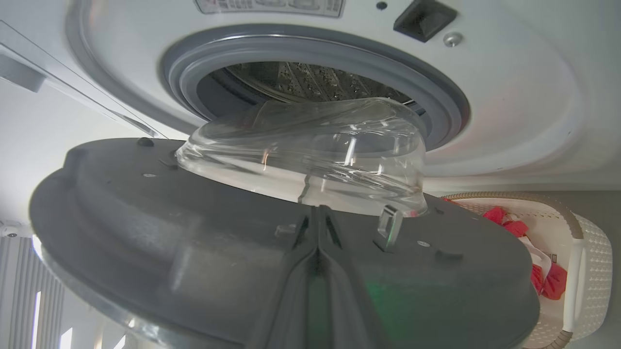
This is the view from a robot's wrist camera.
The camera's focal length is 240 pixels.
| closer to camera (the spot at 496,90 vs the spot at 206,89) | The spot at 496,90. |
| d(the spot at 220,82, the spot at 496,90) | 0.302 meters. |
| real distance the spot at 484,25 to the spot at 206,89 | 0.271 meters. |
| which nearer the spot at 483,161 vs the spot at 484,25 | The spot at 484,25. |
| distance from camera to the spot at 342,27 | 0.131 meters. |
